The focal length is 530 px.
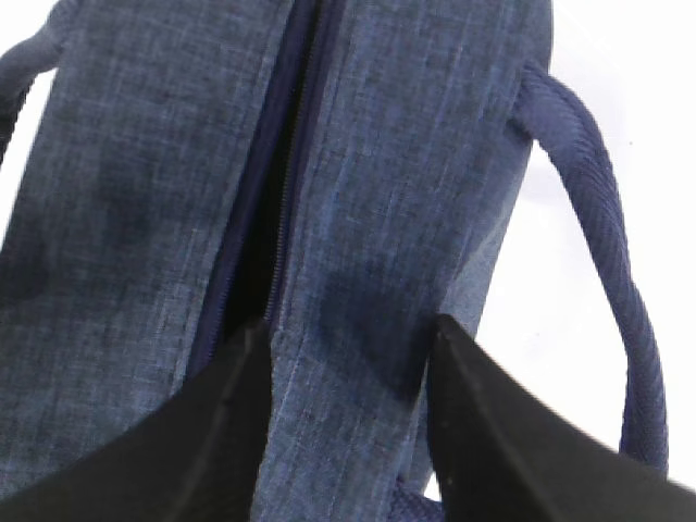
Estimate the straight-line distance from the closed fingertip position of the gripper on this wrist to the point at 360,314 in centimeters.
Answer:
0.9

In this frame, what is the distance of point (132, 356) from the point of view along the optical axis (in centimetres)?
12.1

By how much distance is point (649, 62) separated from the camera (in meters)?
0.315

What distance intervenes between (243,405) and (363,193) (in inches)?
2.04

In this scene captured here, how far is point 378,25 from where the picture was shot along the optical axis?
0.386 ft

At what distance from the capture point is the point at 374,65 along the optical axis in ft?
0.386

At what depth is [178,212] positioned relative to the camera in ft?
0.393

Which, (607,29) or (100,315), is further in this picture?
(607,29)

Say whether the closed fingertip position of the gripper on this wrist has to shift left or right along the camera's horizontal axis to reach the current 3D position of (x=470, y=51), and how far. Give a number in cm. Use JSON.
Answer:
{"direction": "right", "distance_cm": 2.8}

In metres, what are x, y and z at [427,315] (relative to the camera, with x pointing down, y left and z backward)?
(0.017, -0.018, -0.121)

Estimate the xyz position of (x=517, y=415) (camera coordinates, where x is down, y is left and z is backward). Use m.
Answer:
(0.026, -0.025, -0.079)

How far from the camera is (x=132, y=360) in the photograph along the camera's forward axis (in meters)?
0.121

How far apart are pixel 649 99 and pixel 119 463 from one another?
339 millimetres

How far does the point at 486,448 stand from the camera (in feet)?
0.245

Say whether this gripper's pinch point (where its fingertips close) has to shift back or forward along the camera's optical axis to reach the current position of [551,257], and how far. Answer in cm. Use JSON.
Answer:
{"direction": "forward", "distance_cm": 19.5}

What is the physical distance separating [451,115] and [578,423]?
25.7 centimetres

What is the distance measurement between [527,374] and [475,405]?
25.2 centimetres

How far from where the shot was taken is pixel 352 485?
126mm

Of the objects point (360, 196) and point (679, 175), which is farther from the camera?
point (679, 175)

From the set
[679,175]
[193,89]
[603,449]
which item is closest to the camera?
[603,449]

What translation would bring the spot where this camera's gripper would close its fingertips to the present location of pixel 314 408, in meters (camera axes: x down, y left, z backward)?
(0.013, 0.007, -0.003)

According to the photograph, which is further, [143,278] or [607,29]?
[607,29]

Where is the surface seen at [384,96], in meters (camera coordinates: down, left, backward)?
(-0.032, -0.008, -0.118)

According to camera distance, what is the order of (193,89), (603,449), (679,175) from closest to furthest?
(603,449), (193,89), (679,175)

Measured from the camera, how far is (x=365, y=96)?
11.8 centimetres
